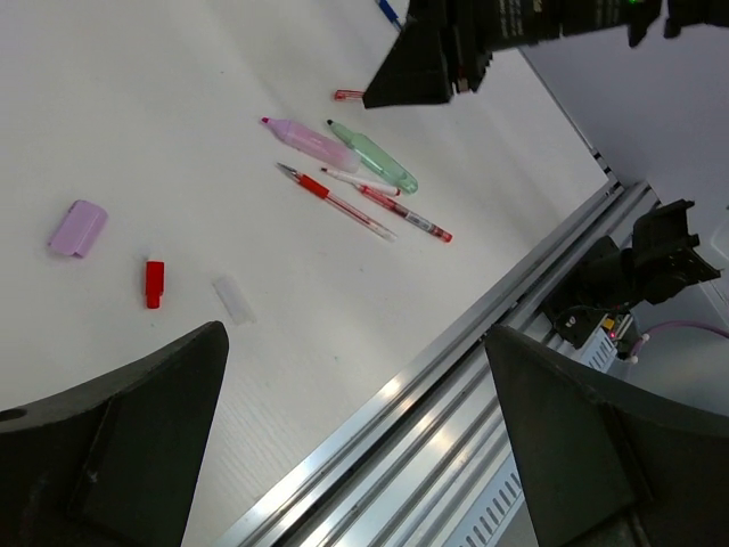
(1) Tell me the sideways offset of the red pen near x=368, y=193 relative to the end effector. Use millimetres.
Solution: 2 to the right
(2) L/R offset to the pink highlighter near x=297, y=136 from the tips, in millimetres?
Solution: 66 to the left
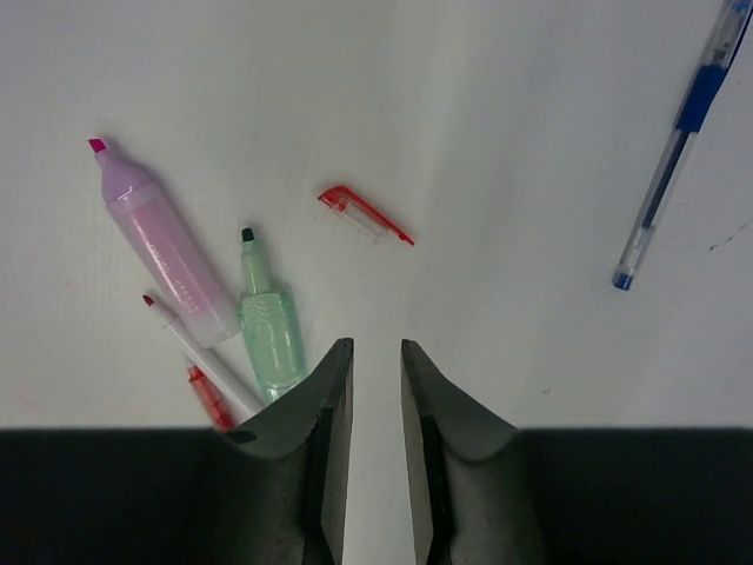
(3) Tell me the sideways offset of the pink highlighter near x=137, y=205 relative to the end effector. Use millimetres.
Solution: 103 to the left
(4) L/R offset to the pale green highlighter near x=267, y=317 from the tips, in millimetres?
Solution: 53 to the left
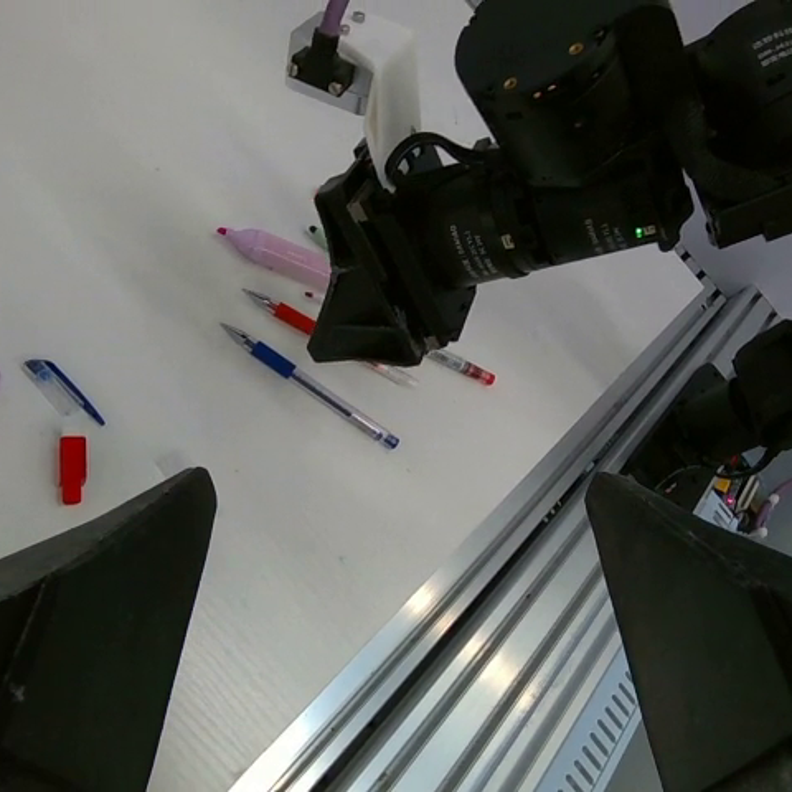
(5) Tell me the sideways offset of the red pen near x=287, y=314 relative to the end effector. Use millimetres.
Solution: 84 to the left
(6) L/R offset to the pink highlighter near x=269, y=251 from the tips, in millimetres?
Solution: 98 to the left
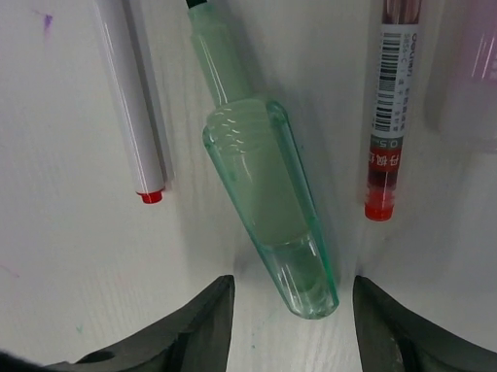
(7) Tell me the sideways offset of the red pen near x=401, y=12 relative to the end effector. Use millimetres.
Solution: 28 to the right
